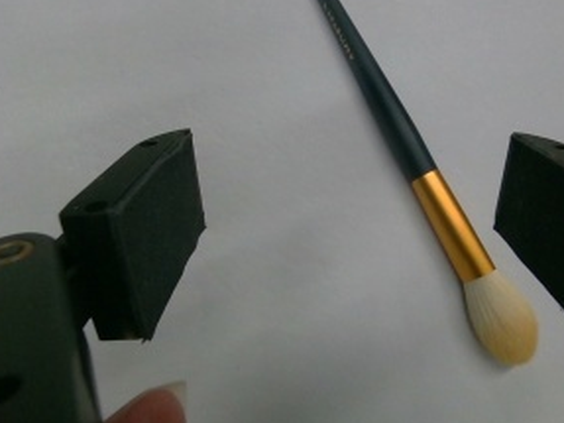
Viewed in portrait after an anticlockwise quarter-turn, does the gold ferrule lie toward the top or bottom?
top
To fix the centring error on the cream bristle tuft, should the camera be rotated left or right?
right
